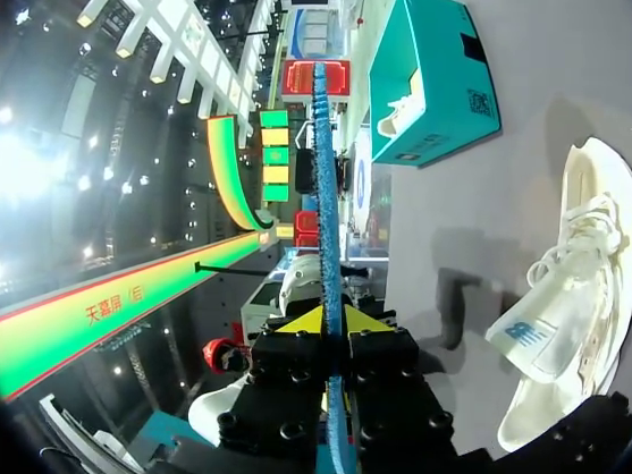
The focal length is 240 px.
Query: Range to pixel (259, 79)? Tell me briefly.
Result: That's 7.17 m.
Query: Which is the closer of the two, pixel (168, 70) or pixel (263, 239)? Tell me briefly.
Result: Pixel (168, 70) is the nearer one.
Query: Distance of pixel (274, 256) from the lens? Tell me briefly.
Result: 8.41 m, roughly.
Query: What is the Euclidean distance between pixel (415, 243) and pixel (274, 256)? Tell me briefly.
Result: That's roughly 7.99 m.
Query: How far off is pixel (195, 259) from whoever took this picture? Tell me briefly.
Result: The camera is 6.90 m from pixel (195, 259).
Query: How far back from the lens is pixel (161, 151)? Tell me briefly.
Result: Depth: 5.07 m.
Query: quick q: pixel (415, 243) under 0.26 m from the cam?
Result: no
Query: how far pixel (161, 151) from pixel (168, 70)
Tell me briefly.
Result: About 2.23 m, straight-line.
